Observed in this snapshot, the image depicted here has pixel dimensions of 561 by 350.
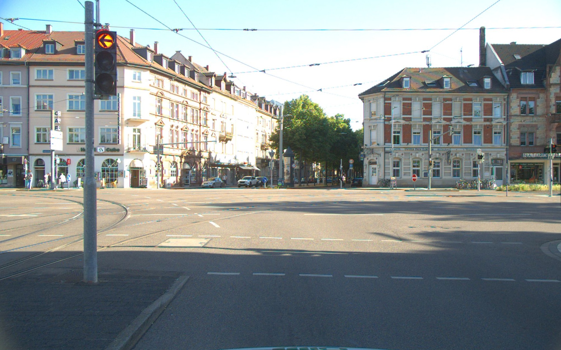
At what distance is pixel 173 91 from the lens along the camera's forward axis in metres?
65.5

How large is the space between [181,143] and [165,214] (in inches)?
1688

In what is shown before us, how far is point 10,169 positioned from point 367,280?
60.8m

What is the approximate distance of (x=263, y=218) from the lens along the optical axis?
1485 centimetres

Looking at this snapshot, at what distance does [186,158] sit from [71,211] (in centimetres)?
5141

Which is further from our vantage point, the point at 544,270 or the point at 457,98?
the point at 457,98

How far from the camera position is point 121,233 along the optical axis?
35.7 ft

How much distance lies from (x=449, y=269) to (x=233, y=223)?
7.00 m

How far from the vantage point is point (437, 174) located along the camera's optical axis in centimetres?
5854

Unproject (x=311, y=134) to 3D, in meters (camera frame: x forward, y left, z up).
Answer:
(68.99, -3.93, 5.22)

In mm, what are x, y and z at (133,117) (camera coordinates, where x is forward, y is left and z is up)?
(57606, 18506, 6385)

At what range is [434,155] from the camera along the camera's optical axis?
5795 cm

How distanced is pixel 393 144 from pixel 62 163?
4028cm

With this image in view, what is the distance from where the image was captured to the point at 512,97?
58188mm

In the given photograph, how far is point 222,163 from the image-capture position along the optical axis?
78.9 m

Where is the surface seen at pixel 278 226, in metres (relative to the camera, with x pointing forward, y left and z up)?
(12.94, 0.18, -1.42)

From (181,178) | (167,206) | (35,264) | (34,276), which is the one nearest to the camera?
(34,276)

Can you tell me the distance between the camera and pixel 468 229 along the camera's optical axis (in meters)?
12.9

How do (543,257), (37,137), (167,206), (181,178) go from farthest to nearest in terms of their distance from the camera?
1. (181,178)
2. (37,137)
3. (167,206)
4. (543,257)

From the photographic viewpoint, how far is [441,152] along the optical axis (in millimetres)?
57964

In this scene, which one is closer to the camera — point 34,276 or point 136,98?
point 34,276

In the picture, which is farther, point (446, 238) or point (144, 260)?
point (446, 238)

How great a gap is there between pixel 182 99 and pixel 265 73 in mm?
50533
